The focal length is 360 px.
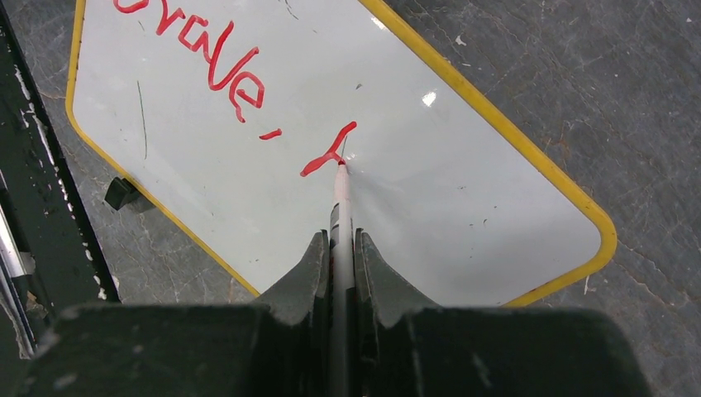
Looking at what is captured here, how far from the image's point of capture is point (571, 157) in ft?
1.072

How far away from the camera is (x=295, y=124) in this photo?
0.619ft

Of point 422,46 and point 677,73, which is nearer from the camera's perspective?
point 422,46

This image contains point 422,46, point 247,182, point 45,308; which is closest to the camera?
point 422,46

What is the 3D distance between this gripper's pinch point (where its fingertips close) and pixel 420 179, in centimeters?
5.1

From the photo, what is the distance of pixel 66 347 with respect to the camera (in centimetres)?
3.3

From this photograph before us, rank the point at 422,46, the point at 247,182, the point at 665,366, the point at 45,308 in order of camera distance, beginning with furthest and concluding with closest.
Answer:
the point at 665,366, the point at 45,308, the point at 247,182, the point at 422,46

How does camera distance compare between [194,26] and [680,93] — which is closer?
[194,26]

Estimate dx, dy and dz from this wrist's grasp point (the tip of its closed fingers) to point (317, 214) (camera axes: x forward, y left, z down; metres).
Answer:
(0.062, 0.017, -0.008)

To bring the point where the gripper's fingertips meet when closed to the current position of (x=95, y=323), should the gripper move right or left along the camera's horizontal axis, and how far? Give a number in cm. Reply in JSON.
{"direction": "left", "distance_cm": 2.3}

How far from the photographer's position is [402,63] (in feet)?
0.502

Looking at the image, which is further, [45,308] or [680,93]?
[680,93]

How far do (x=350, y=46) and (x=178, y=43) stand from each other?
102 mm

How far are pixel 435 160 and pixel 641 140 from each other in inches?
11.53

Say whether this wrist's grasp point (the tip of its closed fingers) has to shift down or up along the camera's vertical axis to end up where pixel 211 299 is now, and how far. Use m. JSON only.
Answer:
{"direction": "down", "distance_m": 0.065}

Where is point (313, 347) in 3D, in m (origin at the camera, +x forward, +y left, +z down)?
(0.077, 0.008, 0.032)

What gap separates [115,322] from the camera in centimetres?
3.4

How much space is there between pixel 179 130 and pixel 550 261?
0.726ft

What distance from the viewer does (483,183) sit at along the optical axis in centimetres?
16.2

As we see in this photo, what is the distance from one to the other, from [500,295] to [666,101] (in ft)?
1.014

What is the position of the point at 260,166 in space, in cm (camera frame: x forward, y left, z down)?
(21.1, 5.2, -2.0)

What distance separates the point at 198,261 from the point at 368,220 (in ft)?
0.548

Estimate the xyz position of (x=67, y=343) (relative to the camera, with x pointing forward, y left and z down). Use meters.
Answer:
(0.033, 0.026, 0.013)

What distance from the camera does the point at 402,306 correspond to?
7.6 centimetres

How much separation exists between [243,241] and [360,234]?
13.7 centimetres

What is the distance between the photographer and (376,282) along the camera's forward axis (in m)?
0.092

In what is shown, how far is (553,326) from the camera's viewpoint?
3.4cm
